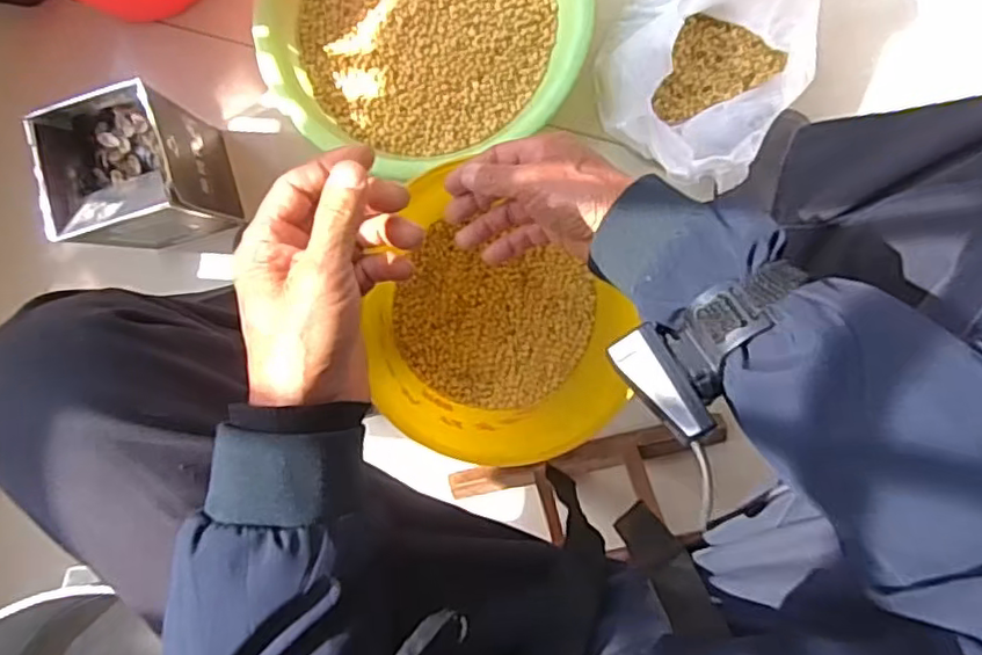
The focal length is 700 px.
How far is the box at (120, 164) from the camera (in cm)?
74.6
